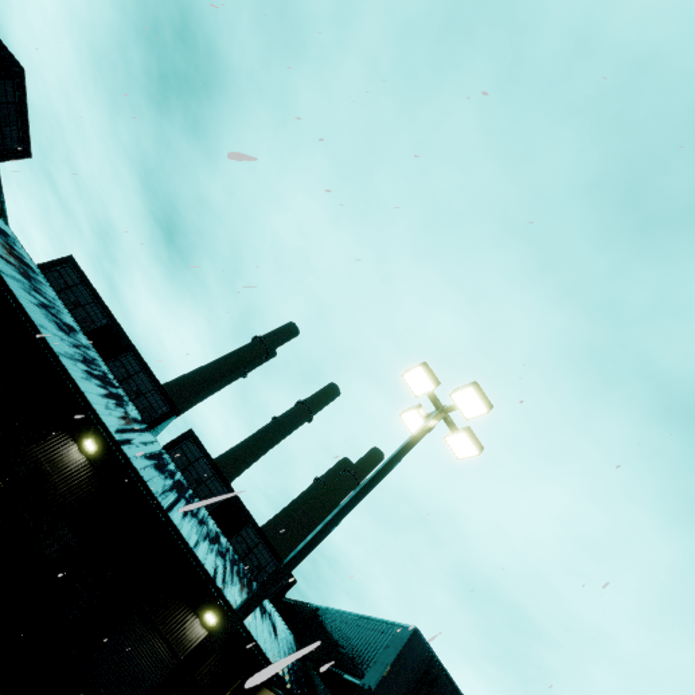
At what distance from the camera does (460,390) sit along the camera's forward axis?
9133mm

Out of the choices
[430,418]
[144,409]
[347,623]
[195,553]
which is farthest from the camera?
[144,409]

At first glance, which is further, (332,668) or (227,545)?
(227,545)

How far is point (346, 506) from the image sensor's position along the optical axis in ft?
24.9

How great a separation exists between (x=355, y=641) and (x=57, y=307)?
771 inches

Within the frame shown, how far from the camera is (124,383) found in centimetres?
2366

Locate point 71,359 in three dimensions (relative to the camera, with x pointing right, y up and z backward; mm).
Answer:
(-10175, -531, -15698)

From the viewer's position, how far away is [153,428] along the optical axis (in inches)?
922

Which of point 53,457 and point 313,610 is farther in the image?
point 313,610

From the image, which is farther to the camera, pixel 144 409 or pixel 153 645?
pixel 144 409

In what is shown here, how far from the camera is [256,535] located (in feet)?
79.2

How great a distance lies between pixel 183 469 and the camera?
23496 millimetres

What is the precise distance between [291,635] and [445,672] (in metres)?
7.91

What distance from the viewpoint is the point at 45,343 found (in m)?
14.2

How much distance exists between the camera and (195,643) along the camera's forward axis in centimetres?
1803

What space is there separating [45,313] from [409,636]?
18492 mm

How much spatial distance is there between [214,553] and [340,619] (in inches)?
303

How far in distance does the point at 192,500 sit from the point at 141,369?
911 centimetres

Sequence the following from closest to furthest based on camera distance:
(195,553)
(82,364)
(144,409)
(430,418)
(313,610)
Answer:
(430,418) → (195,553) → (82,364) → (313,610) → (144,409)

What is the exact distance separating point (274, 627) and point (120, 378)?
15221 millimetres

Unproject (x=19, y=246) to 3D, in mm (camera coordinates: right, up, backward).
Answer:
(-15218, 4551, -20056)

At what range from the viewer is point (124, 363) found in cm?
2408

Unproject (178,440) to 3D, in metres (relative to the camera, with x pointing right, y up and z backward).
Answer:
(-9.59, -5.36, -23.82)
